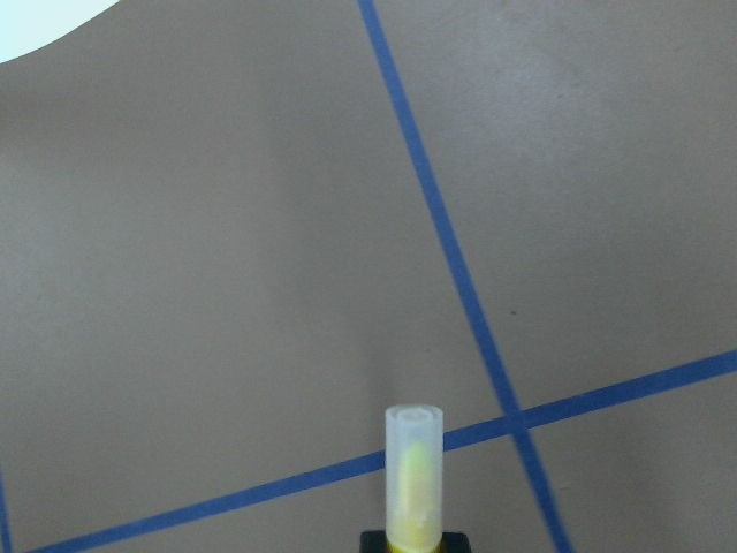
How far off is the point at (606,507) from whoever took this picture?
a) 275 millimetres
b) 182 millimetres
a

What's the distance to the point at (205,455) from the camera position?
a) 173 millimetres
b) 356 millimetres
b

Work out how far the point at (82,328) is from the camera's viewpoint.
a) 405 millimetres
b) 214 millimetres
a

